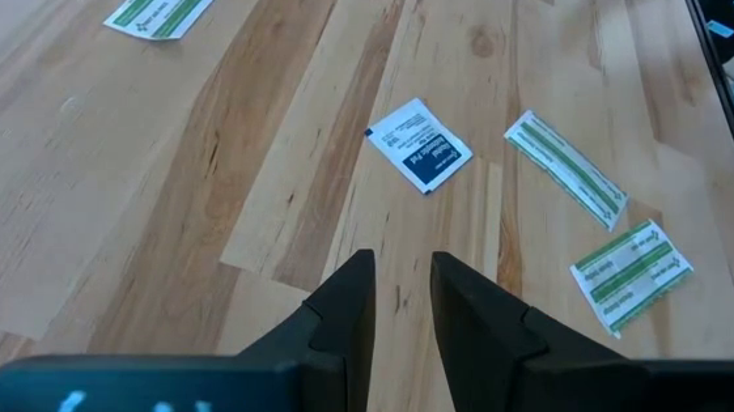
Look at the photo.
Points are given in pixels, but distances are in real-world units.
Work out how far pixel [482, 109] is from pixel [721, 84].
Approx. 310mm.
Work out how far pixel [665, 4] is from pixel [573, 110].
Approx. 280mm.
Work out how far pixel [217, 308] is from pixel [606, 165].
Approx. 267mm.
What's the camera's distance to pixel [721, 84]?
Approx. 409mm.
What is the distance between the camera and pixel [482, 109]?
Approx. 279mm.
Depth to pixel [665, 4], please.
Approx. 461mm.
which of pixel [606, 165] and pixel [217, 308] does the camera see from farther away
Pixel [606, 165].
